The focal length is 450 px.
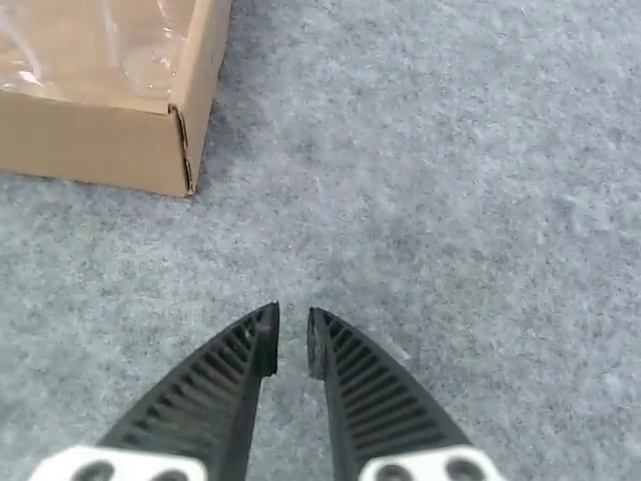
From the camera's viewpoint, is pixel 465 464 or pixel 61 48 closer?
pixel 465 464

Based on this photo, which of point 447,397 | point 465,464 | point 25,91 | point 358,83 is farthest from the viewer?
point 358,83

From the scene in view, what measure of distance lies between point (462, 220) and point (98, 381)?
15.7 cm

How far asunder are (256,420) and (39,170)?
0.397 ft

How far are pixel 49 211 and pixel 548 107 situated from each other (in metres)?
0.24

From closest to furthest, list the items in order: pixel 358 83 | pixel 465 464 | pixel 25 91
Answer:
1. pixel 465 464
2. pixel 25 91
3. pixel 358 83

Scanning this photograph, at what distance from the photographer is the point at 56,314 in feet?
0.52

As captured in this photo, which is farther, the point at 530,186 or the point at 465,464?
the point at 530,186

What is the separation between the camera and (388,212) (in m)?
0.20

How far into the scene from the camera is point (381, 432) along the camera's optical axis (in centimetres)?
8.7

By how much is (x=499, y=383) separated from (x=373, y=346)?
0.298ft

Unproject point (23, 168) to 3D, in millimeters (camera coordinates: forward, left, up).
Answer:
(167, 113, 27)

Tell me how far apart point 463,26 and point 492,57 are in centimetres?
2.4

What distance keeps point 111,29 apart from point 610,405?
258 mm

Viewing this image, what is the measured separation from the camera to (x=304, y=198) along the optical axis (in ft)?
0.63

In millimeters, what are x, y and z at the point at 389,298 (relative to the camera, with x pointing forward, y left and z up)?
(184, -24, -23)

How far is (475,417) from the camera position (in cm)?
17.2

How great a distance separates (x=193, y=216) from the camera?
182 millimetres

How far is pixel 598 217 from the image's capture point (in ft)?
0.71

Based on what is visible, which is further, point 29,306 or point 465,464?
point 29,306

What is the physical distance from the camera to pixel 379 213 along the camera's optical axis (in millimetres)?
197

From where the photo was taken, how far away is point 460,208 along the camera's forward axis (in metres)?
0.20

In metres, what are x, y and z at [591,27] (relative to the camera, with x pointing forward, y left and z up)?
(0.269, -0.156, 0.127)
